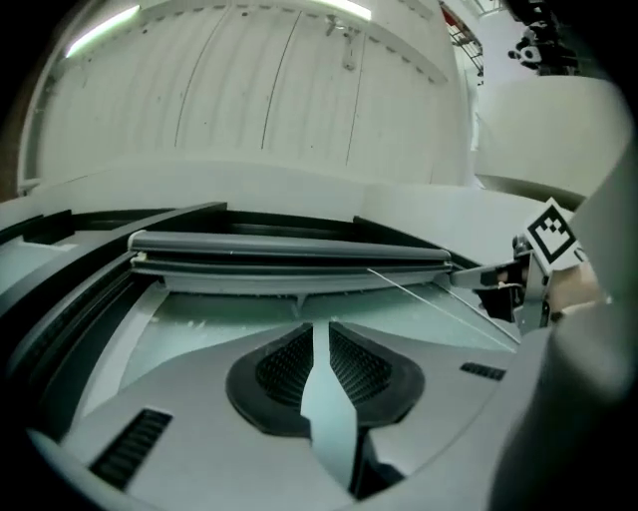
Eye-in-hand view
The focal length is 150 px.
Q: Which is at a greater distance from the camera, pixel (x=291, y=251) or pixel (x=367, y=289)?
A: Pixel (x=367, y=289).
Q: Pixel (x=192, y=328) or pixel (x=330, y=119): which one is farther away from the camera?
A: Pixel (x=330, y=119).
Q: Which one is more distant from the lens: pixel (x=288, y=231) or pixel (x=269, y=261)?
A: Pixel (x=288, y=231).
